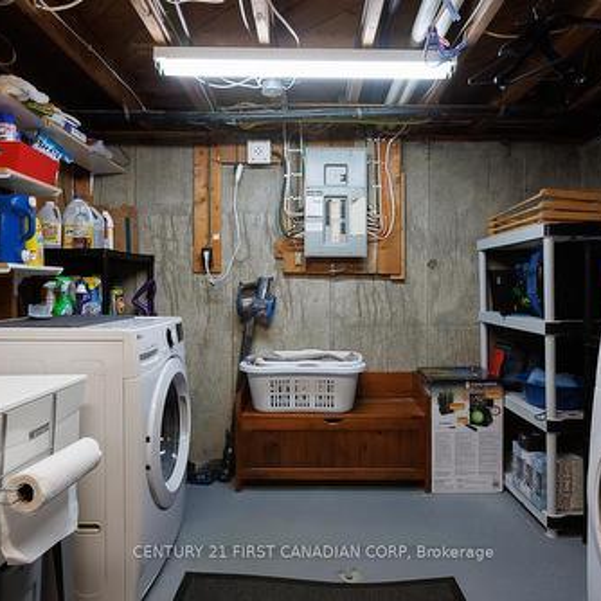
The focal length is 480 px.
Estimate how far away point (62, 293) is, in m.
2.293
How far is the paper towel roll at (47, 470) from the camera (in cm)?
107.0
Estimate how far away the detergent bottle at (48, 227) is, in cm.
227.0
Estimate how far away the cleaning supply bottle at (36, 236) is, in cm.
195.6
